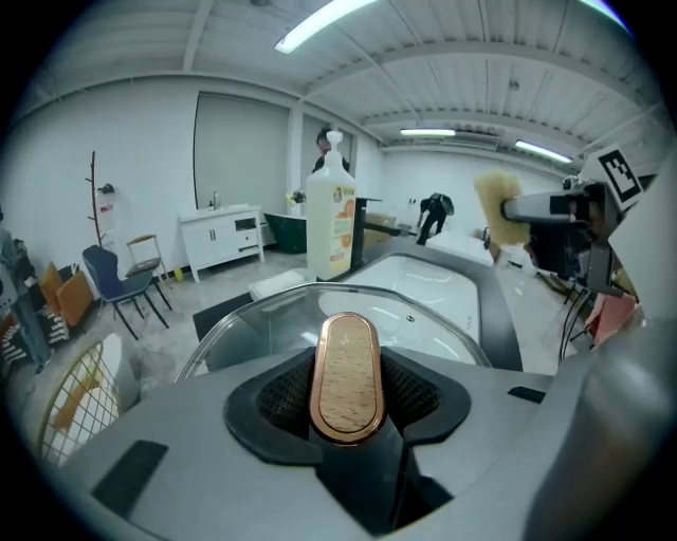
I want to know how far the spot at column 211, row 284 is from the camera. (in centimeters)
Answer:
158.7
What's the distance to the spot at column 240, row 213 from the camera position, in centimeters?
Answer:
180.7
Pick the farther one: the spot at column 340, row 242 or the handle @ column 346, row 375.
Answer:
spot at column 340, row 242
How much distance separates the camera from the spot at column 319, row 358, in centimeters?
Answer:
9.4
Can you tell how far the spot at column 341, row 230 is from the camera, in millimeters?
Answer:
328
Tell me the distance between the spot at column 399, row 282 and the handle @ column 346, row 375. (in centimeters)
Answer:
35.1
